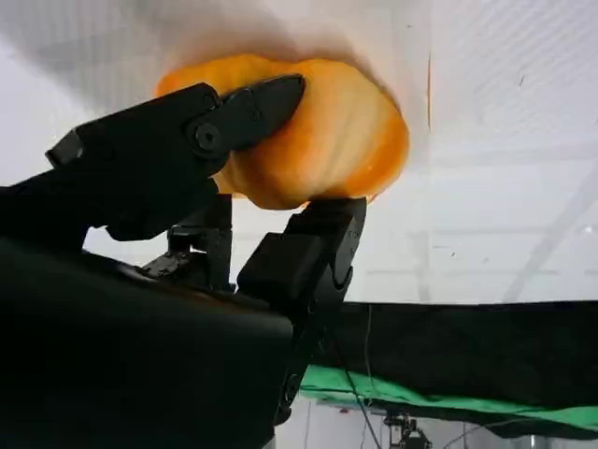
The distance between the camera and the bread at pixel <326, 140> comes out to 126 mm.
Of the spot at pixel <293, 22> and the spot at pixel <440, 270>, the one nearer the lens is the spot at pixel <293, 22>.
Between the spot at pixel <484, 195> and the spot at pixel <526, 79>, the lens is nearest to the spot at pixel <526, 79>.
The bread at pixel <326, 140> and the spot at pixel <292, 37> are 42 mm apart.
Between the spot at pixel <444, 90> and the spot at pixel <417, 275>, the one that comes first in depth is the spot at pixel <444, 90>.
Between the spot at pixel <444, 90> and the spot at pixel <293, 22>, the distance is 65 mm.
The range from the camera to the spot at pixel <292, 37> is 134 mm.
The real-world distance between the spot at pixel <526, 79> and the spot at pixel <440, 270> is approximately 212 mm.
